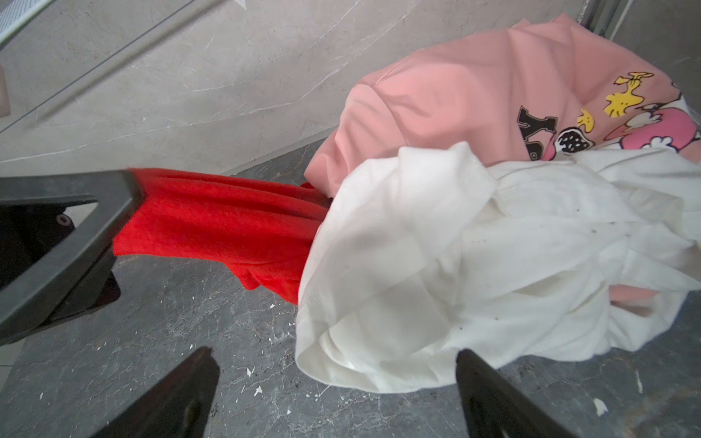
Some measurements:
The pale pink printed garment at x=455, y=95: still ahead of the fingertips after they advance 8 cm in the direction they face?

Yes.

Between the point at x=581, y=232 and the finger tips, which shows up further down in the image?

The finger tips.

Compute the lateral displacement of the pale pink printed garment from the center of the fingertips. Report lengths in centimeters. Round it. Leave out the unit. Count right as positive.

10

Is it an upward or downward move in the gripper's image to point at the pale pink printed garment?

up

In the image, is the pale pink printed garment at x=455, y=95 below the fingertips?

No.

